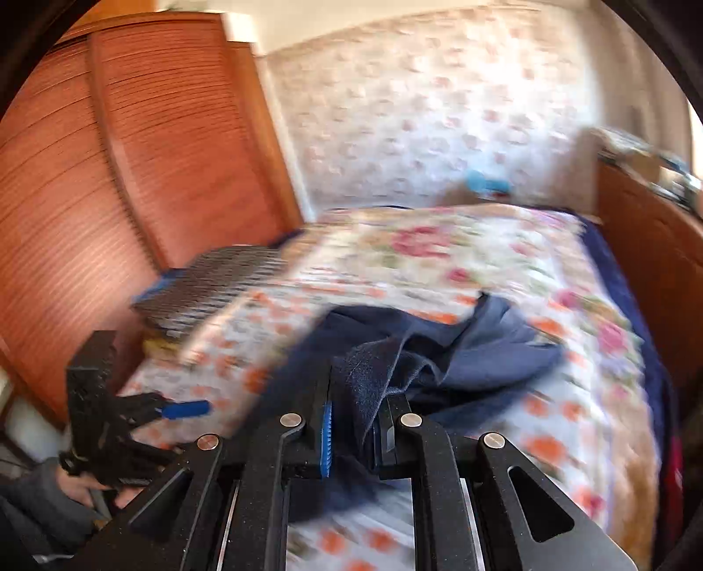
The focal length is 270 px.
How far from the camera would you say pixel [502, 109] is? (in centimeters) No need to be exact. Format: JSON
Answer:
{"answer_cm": 128}
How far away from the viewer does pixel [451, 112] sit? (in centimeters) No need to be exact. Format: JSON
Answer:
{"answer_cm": 141}
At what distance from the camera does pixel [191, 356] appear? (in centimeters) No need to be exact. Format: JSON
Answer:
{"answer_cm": 41}
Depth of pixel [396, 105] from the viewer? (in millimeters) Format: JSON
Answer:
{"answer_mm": 1479}
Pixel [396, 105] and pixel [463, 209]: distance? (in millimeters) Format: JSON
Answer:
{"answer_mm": 910}
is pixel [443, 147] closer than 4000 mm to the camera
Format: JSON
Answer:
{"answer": true}
